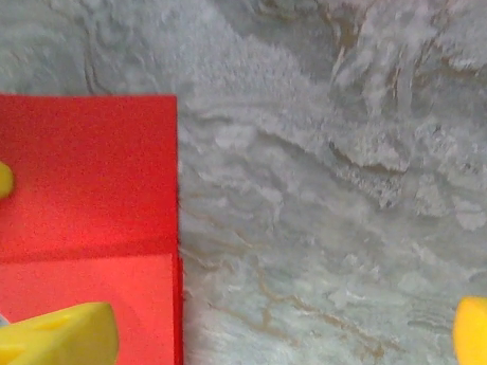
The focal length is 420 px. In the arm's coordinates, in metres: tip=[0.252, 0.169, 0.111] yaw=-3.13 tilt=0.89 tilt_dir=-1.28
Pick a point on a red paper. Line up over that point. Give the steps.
Red paper: pixel (85, 230)
Where the gripper would land: (359, 328)
Offset right in the image ~ -0.128 m
Offset up in the image ~ 0.048 m
Image right, in the arm's axes = (cos(yaw), sin(yaw)) = (cos(-3.13), sin(-3.13)) = (-1.000, -0.012)
Image up, in the arm's axes = (-sin(yaw), cos(yaw)) = (0.012, -1.000)
Move = offset right * image right + offset up * image up = -0.128 * (-1.000, -0.012) + 0.048 * (0.012, -1.000) = (0.129, -0.046) m
New position = tip + move = (0.252, 0.169) + (0.129, -0.046) = (0.381, 0.123) m
Distance to move = sqrt(0.129**2 + (-0.046)**2) = 0.137 m
Lined up before moving (within 0.02 m)? 0.137 >= 0.02, so no
